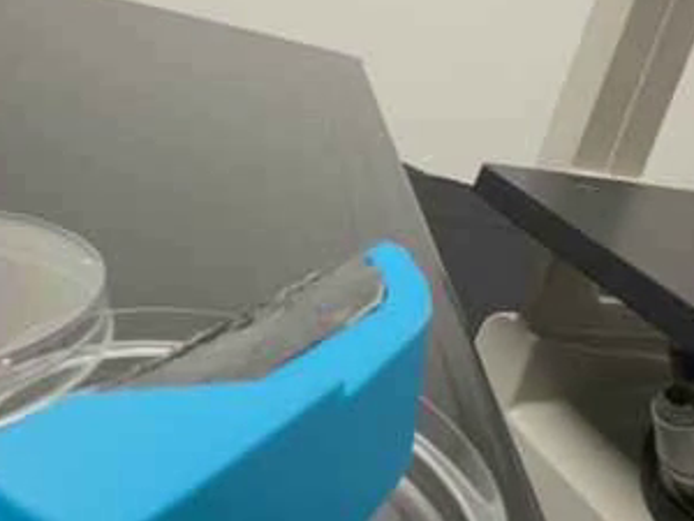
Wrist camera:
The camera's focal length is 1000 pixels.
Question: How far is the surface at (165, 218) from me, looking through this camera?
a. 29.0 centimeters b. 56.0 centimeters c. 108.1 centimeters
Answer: a.

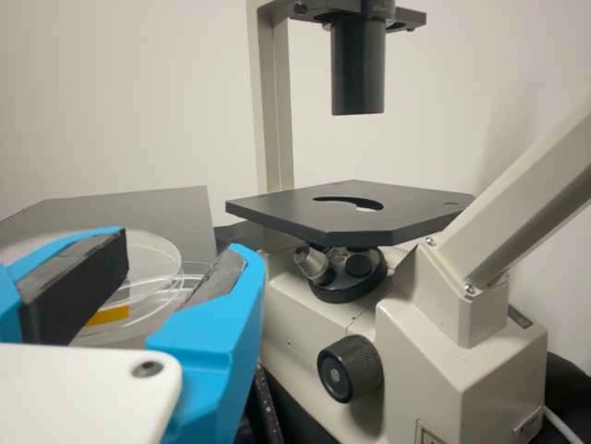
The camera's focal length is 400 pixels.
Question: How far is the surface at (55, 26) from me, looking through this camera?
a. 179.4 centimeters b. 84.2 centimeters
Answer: b.

